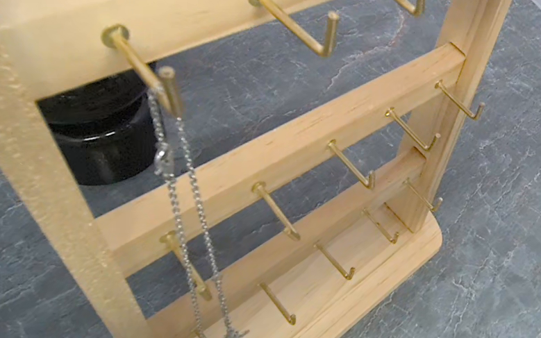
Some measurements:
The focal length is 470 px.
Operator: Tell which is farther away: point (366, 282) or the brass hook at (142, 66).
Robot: Point (366, 282)
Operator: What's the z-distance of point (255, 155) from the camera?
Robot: 8.6 inches
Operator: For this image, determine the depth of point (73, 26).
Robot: 5.1 inches
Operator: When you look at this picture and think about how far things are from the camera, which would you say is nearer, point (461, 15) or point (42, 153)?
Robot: Point (42, 153)
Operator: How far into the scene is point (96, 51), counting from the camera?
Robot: 5.4 inches
